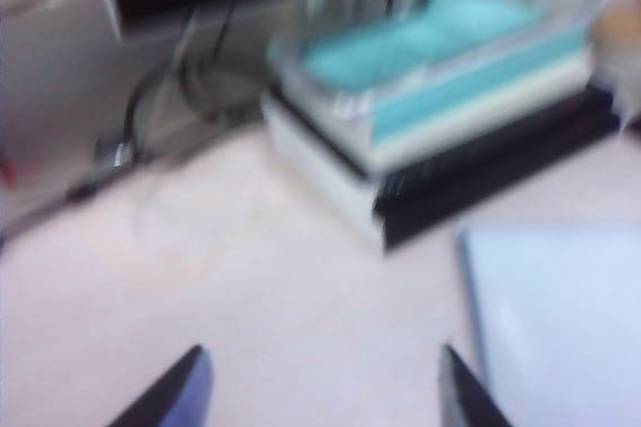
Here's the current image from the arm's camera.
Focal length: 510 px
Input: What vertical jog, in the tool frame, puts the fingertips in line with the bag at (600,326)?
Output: down by 0.178 meters
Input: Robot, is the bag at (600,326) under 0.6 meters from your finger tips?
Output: yep
